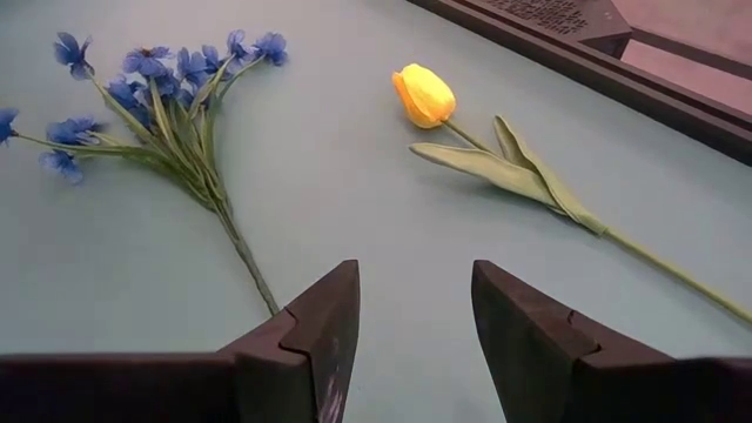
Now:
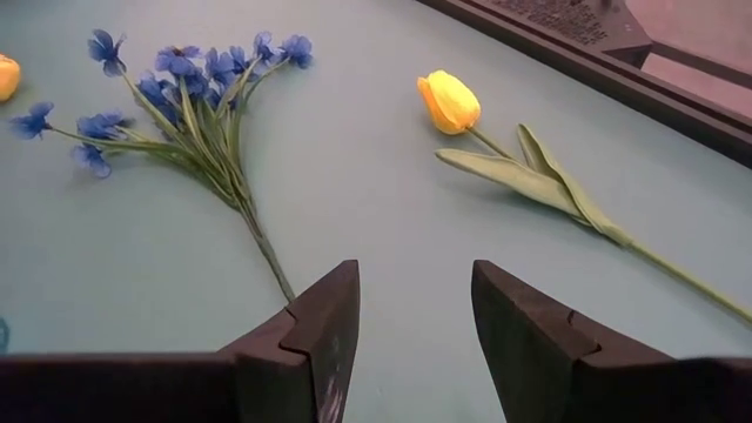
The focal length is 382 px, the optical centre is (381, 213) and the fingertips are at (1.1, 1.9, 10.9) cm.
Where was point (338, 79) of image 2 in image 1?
[314, 76]
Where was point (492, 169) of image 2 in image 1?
[467, 162]
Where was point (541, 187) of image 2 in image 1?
[516, 178]
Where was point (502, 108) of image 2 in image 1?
[477, 100]
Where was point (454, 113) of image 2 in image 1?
[427, 106]
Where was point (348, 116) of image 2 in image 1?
[323, 113]
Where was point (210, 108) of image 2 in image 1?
[183, 109]
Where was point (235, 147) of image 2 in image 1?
[209, 148]
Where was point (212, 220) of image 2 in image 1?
[187, 223]
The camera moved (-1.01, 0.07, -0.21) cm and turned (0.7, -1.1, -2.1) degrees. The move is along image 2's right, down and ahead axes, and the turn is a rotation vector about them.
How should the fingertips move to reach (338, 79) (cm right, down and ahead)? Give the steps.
In image 1: (314, 76)
Lens distortion: small, but the shift is too small to rely on once the turn is undone
Depth by eye ≈ 33.2 cm
Right of the camera = (x - centre x) · depth / focal length = (338 - 381) · 33.2 / 382 = -3.7 cm
Down from the camera = (y - centre y) · depth / focal length = (79 - 213) · 33.2 / 382 = -11.6 cm
From the fingertips = (right, down, depth) - fingertips = (-3.7, -11.6, 33.2) - (1.1, 1.9, 10.9) = (-4.8, -13.5, 22.3) cm
Would the fingertips close on that exact spot? no
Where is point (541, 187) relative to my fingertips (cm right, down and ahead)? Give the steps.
In image 1: (516, 178)
Lens distortion: small
Corrected for the turn = (516, 178) rotated by (-0.7, 1.1, 2.1) degrees = (525, 188)
Parallax in x = 525 - 541 = -16 px
Pixels from centre = 525 - 381 = 144 px
Depth = (focal length · move right - pixels from centre · move ahead) / parallax = (382 · (-1.01) - 144 · (-0.21)) / (-16) = (-385.82 - (-30.24)) / (-16) = -355.58 / (-16) = 22.2 cm
Right of the camera = (x - centre x) · depth / focal length = (541 - 381) · 22.2 / 382 = 9.3 cm
Down from the camera = (y - centre y) · depth / focal length = (187 - 213) · 22.2 / 382 = -1.5 cm
From the fingertips = (right, down, depth) - fingertips = (9.3, -1.5, 22.2) - (1.1, 1.9, 10.9) = (8.2, -3.4, 11.3) cm
Would the fingertips close on that exact spot? no
